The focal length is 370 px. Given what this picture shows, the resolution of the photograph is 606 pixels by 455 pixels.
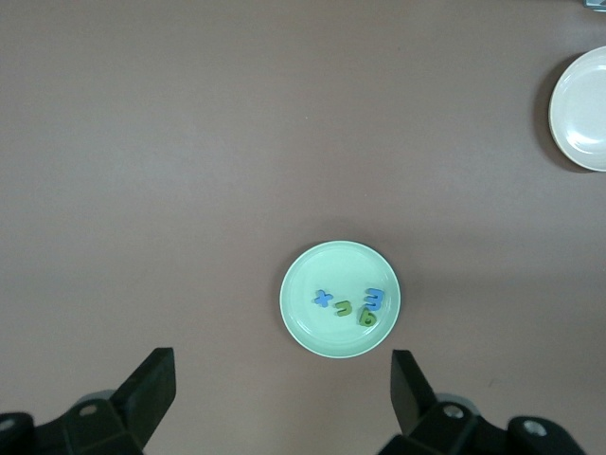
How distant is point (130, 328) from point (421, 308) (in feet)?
1.667

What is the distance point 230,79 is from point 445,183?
0.396 metres

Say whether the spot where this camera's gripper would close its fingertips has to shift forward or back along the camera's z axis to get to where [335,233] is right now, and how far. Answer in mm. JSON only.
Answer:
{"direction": "forward", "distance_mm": 459}

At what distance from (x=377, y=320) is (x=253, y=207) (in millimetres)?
286

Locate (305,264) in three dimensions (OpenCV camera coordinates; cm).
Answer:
(-0.1, 5.6, 62.1)

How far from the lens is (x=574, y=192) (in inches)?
24.64

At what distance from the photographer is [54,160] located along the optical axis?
600 mm

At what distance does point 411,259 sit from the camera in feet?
2.069

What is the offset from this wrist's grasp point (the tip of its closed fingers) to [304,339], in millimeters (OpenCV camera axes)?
(8, 121, 457)

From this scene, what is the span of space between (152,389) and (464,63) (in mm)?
657

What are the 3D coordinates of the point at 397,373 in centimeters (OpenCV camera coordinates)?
(3.5, 5.4, 13.9)

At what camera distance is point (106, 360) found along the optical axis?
2.091ft

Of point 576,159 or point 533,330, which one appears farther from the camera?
point 533,330

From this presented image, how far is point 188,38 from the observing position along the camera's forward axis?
585 mm

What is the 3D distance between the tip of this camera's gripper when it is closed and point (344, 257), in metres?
0.465

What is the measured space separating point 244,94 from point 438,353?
0.555 meters

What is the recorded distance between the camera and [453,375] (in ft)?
2.142

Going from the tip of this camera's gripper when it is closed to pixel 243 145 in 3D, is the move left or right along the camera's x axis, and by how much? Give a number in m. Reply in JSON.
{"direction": "left", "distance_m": 0.092}

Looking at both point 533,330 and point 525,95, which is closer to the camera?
point 525,95

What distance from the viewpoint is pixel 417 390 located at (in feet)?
0.388

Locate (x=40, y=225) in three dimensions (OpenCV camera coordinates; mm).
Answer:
(-446, -11, 610)

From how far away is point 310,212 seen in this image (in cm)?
61.9

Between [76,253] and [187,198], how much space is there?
0.700ft

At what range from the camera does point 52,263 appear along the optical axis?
2.025 ft

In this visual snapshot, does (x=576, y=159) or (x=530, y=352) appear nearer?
(x=576, y=159)
